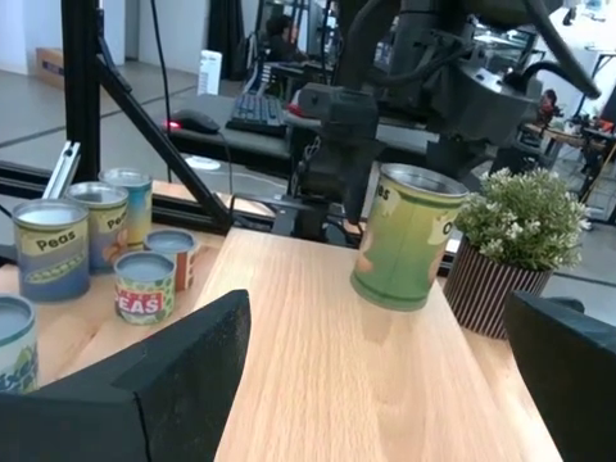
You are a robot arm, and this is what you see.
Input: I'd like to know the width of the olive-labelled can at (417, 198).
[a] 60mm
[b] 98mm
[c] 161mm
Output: a
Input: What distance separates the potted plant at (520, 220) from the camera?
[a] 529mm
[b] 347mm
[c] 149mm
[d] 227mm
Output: a
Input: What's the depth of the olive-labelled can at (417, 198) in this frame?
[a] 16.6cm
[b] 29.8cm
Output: b
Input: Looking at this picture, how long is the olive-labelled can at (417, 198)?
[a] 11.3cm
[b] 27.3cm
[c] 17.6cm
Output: a
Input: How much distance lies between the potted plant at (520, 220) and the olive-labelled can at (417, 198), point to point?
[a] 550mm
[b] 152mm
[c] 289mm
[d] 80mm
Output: c
